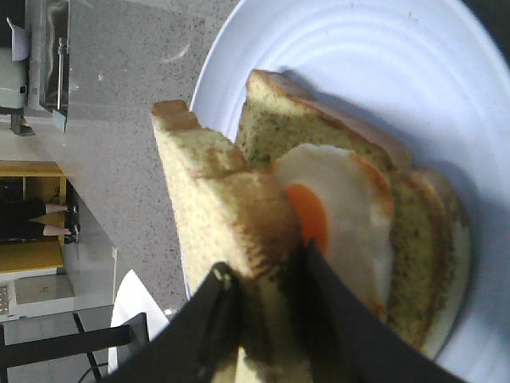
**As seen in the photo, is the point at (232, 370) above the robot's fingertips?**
no

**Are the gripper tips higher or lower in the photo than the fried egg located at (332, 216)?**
lower

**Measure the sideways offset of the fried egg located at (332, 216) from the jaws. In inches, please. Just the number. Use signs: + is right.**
0.8

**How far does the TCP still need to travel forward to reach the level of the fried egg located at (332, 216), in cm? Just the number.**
3.2

